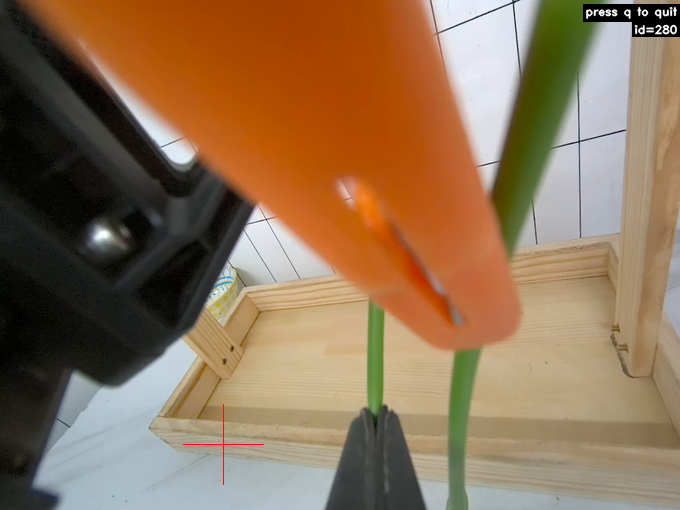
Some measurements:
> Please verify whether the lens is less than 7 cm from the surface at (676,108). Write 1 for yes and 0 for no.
0
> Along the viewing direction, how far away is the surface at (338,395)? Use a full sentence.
Seen from the camera, the surface at (338,395) lies at a depth of 41.9 cm.
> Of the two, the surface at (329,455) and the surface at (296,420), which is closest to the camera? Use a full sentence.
In this photo, of the surface at (329,455) and the surface at (296,420), the one closer to the camera is the surface at (329,455).
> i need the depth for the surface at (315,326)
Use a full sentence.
The z-distance from the camera to the surface at (315,326) is 53.0 cm.
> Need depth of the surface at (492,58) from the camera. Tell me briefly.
The surface at (492,58) sits 34.9 cm from the camera.
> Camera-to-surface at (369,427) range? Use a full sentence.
The distance from the camera to the surface at (369,427) comes out to 8.6 cm.
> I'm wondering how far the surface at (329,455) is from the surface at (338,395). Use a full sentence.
The actual distance between the surface at (338,395) and the surface at (329,455) is close to 8.3 cm.
